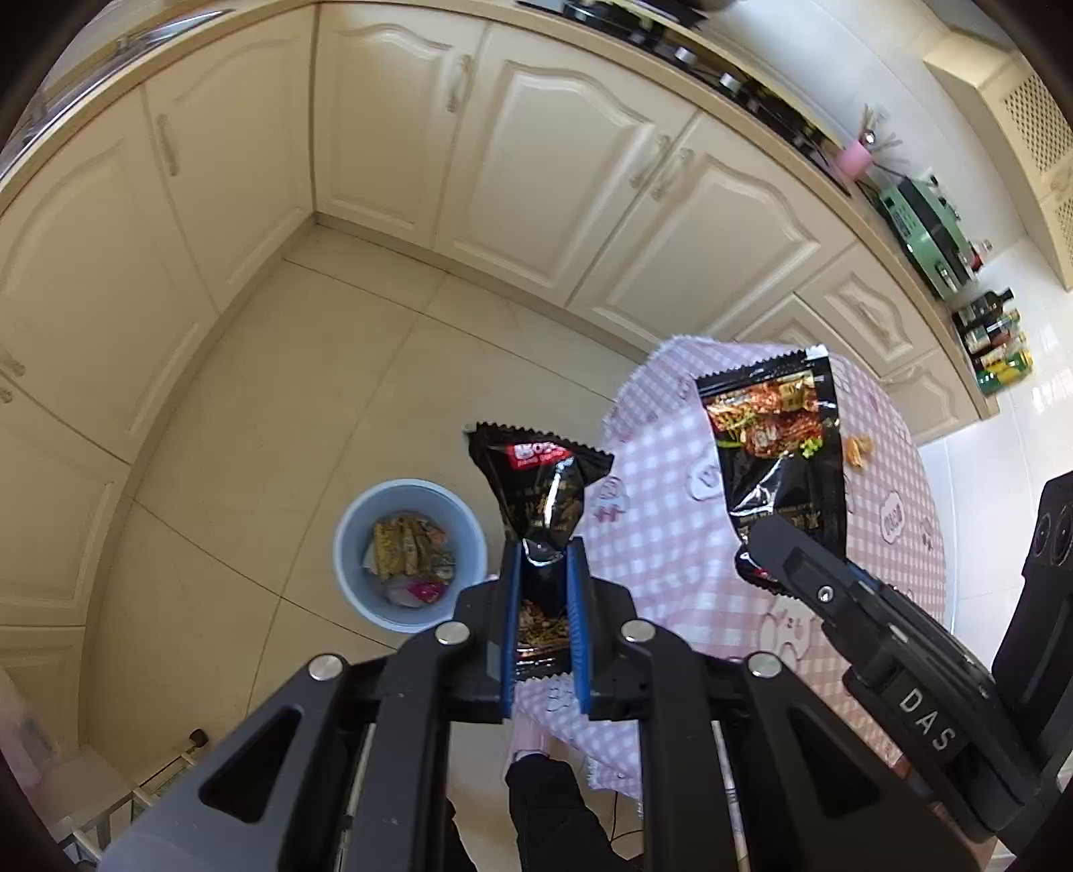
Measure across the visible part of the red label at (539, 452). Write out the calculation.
Real span: about 1.6 cm
Opposite edges: (509, 458), (564, 448)
Span in the image = sqrt((564 - 509)^2 + (458 - 448)^2) = 56 px
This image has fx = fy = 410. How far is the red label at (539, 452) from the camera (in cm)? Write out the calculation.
Depth = focal length * real span / span in the image = 410 * 1.6 / 56 = 11.7 cm
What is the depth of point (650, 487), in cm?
36.9
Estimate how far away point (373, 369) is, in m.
0.945
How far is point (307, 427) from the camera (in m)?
0.848
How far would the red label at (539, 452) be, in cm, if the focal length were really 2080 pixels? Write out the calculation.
Depth = focal length * real span / span in the image = 2080 * 1.6 / 56 = 59.4 cm
